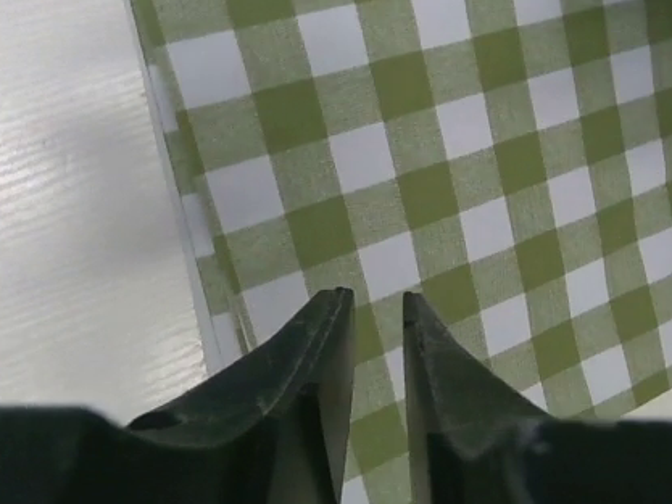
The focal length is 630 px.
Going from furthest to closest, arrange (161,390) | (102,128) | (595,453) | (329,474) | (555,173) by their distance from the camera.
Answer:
(555,173), (161,390), (102,128), (329,474), (595,453)

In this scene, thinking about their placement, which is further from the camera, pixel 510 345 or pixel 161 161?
pixel 510 345

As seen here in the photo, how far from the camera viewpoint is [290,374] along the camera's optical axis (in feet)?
0.303

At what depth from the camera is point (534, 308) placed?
29.1 cm

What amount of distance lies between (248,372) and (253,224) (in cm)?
15.3

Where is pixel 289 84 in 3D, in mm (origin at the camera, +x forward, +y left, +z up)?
(238, 18, 63)

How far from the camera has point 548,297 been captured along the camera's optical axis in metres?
0.292

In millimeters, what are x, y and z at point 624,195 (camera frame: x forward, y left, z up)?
(296, -141, 27)

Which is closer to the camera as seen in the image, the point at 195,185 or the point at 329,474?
the point at 329,474

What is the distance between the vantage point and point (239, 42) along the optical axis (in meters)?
0.230

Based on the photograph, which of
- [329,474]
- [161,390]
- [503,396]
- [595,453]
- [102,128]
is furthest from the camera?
[161,390]

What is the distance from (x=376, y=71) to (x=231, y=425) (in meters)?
0.201

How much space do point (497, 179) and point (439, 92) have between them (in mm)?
47

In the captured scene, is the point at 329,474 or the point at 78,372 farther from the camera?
the point at 78,372

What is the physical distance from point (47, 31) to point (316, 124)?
0.314 feet

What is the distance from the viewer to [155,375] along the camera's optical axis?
0.790 feet

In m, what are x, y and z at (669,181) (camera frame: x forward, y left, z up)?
(0.303, -0.168, 0.036)

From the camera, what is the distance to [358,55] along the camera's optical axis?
0.805ft

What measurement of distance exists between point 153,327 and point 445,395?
17.5 cm

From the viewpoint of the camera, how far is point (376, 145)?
25.4 cm

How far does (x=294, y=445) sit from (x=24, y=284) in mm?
179

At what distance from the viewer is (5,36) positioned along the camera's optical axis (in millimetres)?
208

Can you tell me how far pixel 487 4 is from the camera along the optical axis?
25.8 cm
